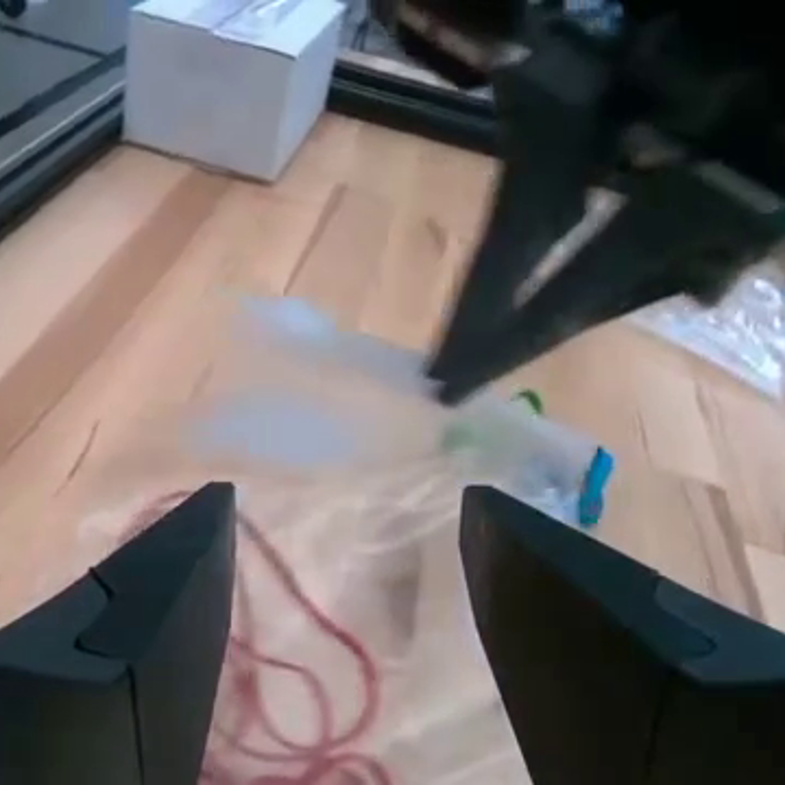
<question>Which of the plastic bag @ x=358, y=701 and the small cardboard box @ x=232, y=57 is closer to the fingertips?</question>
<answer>the plastic bag</answer>
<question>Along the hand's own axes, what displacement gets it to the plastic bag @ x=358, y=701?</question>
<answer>right 10 mm, down 100 mm and forward 70 mm</answer>
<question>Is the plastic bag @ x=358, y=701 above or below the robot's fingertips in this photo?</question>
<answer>below</answer>
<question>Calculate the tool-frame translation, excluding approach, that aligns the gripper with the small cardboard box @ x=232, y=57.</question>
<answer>left 44 mm and up 102 mm</answer>
